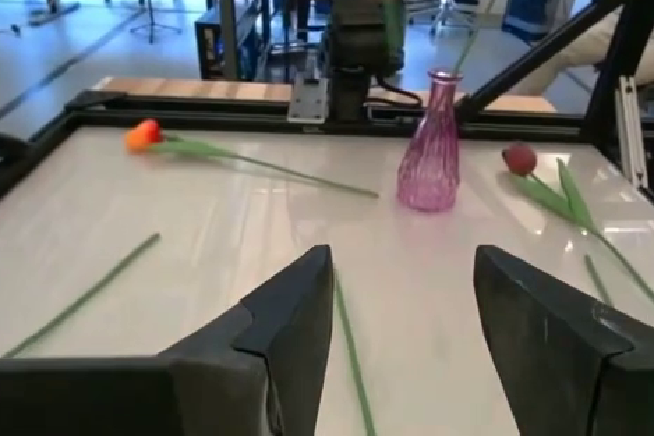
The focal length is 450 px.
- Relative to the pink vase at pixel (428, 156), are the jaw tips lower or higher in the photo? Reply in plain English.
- The jaw tips are lower in the photo.
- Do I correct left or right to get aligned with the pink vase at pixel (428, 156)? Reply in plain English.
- It's right for the pink vase at pixel (428, 156).
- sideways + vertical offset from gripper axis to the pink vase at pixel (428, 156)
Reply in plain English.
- You'd move 0.058 metres right and 0.075 metres down.
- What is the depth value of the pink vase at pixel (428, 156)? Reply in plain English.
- It's about 0.477 metres away.
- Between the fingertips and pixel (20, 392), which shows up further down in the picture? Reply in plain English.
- In the picture, pixel (20, 392) appears further down.
